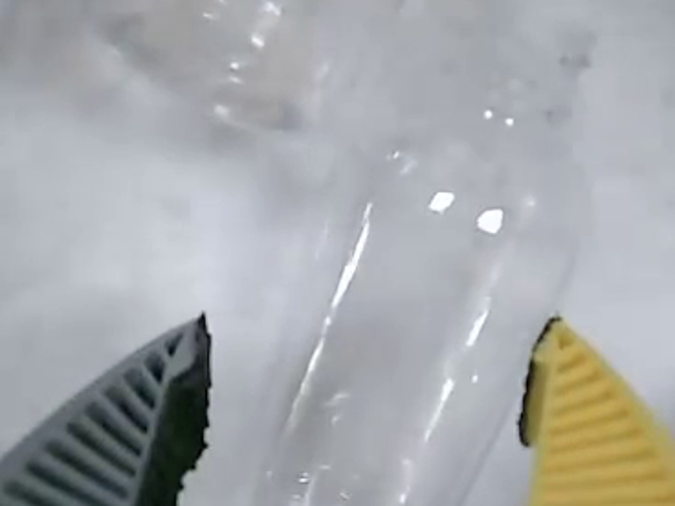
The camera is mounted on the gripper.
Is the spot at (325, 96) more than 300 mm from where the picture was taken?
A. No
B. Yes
A.
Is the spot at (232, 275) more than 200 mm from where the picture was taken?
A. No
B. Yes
A.
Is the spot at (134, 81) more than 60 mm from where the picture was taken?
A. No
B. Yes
B.
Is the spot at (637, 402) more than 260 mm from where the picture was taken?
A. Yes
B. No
B.
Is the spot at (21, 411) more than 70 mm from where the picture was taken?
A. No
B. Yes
B.
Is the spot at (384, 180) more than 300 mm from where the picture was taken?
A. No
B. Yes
A.
